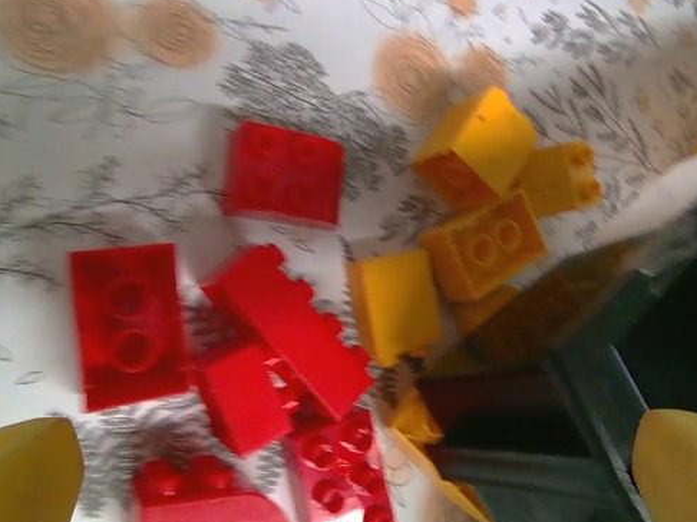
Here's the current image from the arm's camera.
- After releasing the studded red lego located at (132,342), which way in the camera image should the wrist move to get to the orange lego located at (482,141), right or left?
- Right.
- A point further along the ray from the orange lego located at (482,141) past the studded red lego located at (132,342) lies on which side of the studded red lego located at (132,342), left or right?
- Left.
